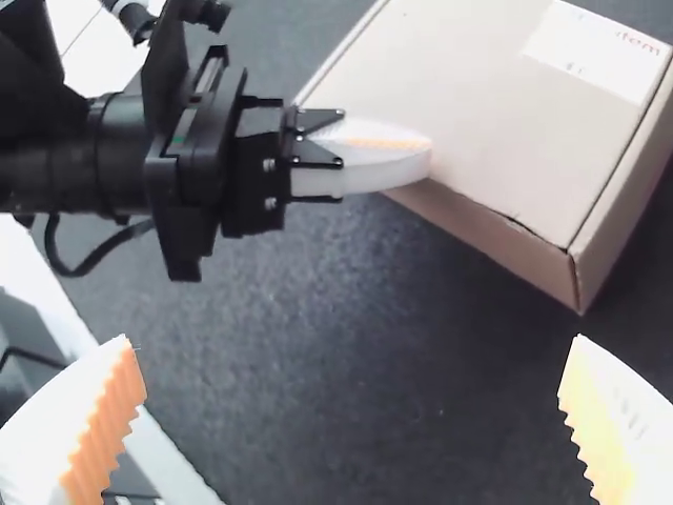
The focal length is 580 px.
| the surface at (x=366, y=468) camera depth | 30.4 cm |
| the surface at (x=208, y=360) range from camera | 37.3 cm |
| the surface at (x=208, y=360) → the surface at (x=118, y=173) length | 18.2 cm |
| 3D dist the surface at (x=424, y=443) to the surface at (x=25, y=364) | 32.2 cm |
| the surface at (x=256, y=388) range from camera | 35.1 cm |
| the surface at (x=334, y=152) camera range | 23.7 cm |
